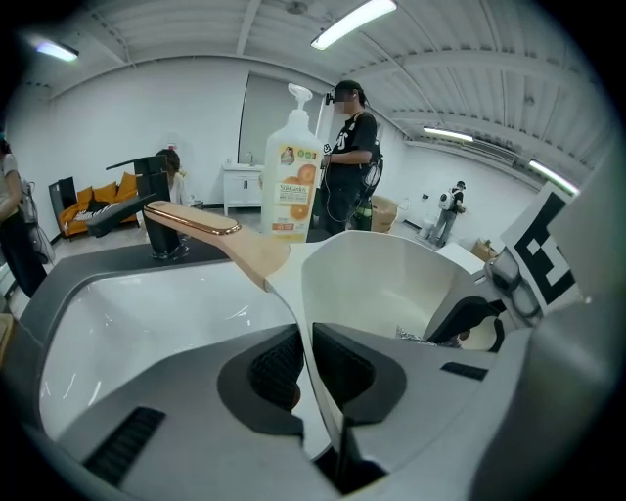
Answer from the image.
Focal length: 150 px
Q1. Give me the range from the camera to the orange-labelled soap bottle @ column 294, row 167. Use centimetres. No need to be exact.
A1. ~23 cm

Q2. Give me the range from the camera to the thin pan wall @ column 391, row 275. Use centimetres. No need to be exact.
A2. ~23 cm

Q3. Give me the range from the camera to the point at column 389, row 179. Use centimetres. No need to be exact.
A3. ~382 cm

